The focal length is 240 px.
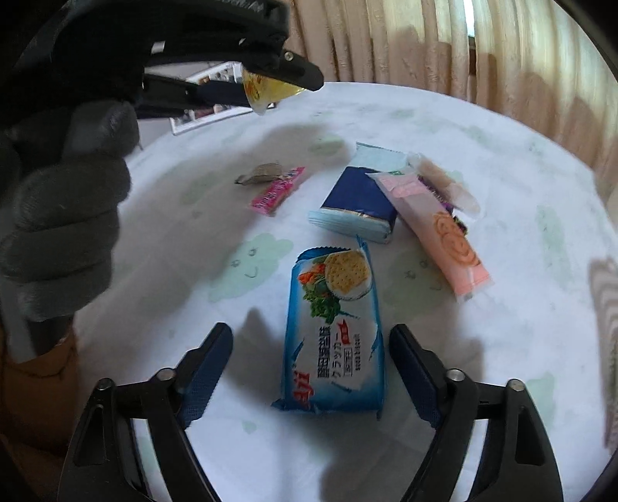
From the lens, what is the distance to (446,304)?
0.119 metres

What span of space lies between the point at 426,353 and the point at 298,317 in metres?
0.059

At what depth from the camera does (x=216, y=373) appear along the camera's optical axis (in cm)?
8.8

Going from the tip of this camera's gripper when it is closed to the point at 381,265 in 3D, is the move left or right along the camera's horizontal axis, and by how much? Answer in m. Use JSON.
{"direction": "right", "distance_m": 0.043}

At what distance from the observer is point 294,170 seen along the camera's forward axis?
0.211 metres

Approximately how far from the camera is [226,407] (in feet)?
0.335

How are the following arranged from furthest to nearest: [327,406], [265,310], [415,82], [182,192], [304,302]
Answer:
[415,82], [182,192], [265,310], [304,302], [327,406]

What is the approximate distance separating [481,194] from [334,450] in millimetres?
227

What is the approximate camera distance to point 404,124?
28.0 cm

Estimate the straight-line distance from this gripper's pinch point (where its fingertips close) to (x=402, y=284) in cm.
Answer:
5.8

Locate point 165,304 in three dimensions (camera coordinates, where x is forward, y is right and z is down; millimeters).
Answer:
(150, -107, 32)

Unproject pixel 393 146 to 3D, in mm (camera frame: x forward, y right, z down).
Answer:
(239, 96, -133)

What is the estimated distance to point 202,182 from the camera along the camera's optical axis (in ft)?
0.825

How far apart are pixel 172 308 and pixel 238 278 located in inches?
2.18

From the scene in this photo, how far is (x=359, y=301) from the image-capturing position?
0.105 m

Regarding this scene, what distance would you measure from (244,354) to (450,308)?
0.391ft

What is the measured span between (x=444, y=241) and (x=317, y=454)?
0.457 ft

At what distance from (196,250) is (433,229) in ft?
0.580

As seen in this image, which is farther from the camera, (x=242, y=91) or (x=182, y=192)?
(x=182, y=192)

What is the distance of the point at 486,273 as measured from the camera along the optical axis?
4.88 inches

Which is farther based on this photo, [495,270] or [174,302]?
[174,302]

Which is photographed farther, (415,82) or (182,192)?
(415,82)

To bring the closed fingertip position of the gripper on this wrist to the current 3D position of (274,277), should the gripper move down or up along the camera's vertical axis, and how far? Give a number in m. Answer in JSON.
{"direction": "up", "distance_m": 0.026}

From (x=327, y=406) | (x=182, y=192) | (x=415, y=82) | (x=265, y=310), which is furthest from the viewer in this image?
(x=415, y=82)

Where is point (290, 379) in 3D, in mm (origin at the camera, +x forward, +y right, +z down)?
(91, -8, 50)

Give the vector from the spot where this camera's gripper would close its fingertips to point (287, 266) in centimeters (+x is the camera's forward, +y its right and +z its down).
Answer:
(2.3, -1.6, -3.3)

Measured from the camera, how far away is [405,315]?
0.394 ft
